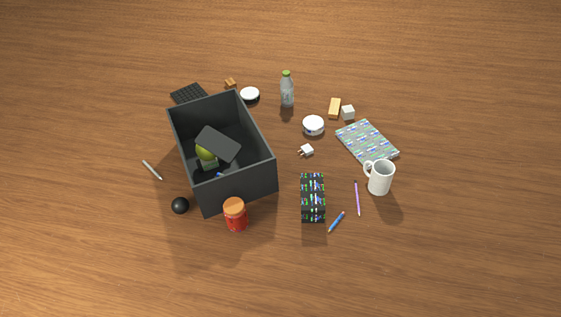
depth from camera for the bottle at (286, 90)
Give it in metres. Format: JSON
=> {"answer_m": 1.38}
Estimate how far from the lens the can at (250, 95) is. Give it in metres. Format: JSON
=> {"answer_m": 1.46}
Determine whether the box at (312, 198) or point (310, 115) is closer to the camera. Format: JSON
=> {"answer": "box at (312, 198)"}
In terms of distance to the camera, which is greater: point (196, 114) or point (75, 52)? Format: JSON
=> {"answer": "point (75, 52)"}
Measure how much further back point (190, 98) is relative to point (203, 150). Give it in metres. Format: JSON
=> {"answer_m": 0.35}
